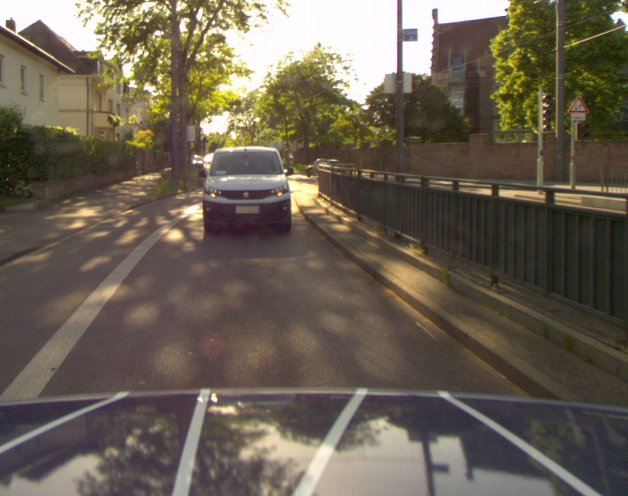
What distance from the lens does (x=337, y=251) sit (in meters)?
7.83

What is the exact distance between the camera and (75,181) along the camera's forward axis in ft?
48.4

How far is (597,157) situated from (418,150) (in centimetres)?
960

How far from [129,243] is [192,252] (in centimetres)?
152

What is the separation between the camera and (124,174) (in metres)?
23.8

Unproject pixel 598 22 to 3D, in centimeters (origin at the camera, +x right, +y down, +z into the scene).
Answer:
(1706, -1408, 3124)

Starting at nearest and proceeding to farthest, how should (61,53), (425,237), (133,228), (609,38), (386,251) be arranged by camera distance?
(425,237) < (386,251) < (133,228) < (609,38) < (61,53)

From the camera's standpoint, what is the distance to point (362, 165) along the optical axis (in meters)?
43.5

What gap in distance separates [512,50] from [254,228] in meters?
31.9

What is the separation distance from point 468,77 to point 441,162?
29.5m

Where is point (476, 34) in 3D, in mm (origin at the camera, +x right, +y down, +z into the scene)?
(19043, -25794, 57981)

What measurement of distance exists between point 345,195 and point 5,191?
9.86 m

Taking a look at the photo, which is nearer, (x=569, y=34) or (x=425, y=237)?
(x=425, y=237)

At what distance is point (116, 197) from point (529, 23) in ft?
95.1

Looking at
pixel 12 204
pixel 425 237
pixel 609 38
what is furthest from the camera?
pixel 609 38

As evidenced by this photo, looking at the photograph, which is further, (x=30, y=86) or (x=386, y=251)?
(x=30, y=86)

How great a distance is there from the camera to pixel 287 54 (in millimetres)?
46418

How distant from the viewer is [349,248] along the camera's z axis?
26.1ft

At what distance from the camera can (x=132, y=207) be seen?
1385cm

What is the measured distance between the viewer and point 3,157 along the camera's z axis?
37.3 feet

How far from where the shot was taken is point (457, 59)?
63085 millimetres

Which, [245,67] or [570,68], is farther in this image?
[245,67]

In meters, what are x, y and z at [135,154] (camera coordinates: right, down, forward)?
(-10.78, -5.46, 25.96)
